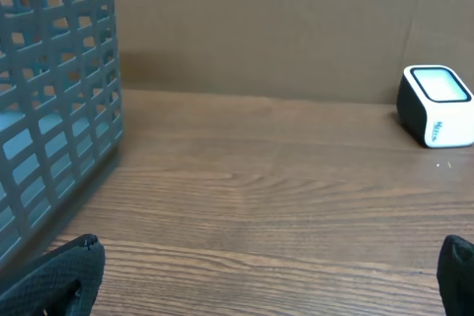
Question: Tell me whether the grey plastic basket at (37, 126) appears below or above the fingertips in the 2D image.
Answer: In the 2D image, the grey plastic basket at (37, 126) is above the fingertips.

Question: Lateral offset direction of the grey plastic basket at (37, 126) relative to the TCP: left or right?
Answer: From the hand's current position, the grey plastic basket at (37, 126) is to the left.

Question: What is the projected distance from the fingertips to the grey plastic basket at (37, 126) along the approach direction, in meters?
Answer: The approach-axis offset between the TCP and the grey plastic basket at (37, 126) is 0.157 m.

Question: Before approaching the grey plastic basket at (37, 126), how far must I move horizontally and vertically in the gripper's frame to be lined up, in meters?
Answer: Aligning the claw with the grey plastic basket at (37, 126) in the tool frame takes 0.181 m to the left and 0.029 m down.

